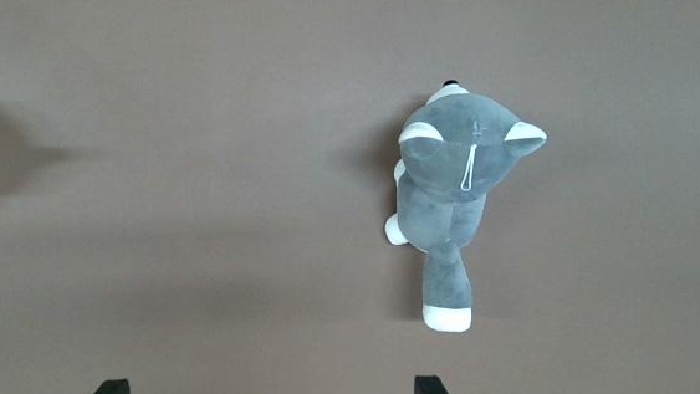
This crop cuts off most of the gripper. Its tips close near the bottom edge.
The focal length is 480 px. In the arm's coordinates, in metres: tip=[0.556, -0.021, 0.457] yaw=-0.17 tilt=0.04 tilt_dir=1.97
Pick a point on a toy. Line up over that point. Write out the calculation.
Toy: at (464, 141)
Where the gripper would land: (301, 228)
Error right in the image ≈ 0.158 m
Error up in the image ≈ 0.099 m
Image right, in the arm's axes = (cos(yaw), sin(yaw)) = (cos(-0.17), sin(-0.17)) = (0.986, -0.169)
Image up, in the arm's axes = (-sin(yaw), cos(yaw)) = (0.169, 0.986)
Move = error right · image right + error up · image up = 0.158 · (0.986, -0.169) + 0.099 · (0.169, 0.986) = (0.173, 0.071) m
Goal = tip + move = (0.556, -0.021) + (0.173, 0.071) = (0.729, 0.050) m
Length of the move = √(0.173² + 0.071²) = 0.187 m
Lined up to begin with (within 0.02 m)? 0.187 ≥ 0.02, so no
